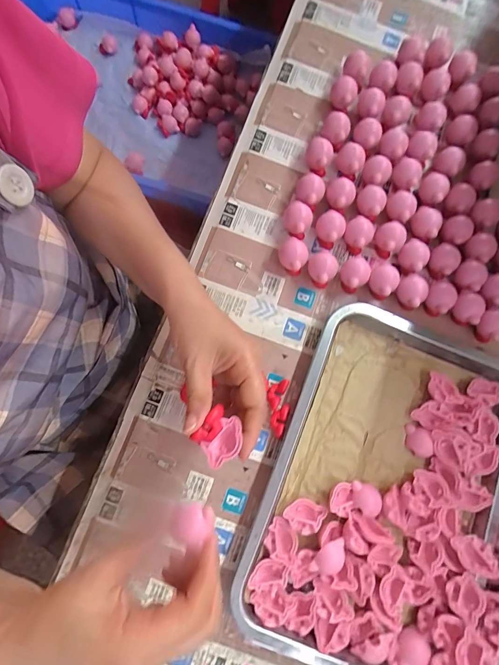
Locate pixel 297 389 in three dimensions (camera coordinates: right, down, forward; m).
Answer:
(0.048, 0.057, 0.352)

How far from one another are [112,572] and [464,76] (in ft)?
1.864

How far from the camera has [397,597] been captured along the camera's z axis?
12.06 inches

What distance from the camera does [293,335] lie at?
36.2cm

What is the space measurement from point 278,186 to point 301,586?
39.3 cm

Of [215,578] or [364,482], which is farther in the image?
[364,482]

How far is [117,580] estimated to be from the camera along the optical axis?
20.5 cm

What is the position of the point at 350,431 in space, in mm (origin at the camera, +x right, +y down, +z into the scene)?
(100, 98, 346)

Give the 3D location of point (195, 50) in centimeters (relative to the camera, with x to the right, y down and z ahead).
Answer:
(-10.8, -56.8, 70.9)

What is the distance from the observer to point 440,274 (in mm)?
368

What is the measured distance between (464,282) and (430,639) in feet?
1.077

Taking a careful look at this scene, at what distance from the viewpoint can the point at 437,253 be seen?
362mm

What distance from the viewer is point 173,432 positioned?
0.339 m

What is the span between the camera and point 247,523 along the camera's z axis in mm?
328

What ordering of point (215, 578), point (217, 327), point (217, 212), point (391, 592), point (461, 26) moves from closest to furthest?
point (215, 578), point (217, 327), point (391, 592), point (217, 212), point (461, 26)

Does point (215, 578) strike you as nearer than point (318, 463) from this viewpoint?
Yes

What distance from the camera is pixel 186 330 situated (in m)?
0.265

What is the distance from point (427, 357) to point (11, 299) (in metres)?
0.365

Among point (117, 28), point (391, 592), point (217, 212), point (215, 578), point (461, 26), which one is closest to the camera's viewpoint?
point (215, 578)

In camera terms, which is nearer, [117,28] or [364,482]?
[364,482]

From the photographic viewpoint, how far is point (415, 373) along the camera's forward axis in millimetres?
360

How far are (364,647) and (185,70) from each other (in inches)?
35.82

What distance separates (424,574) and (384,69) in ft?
1.680
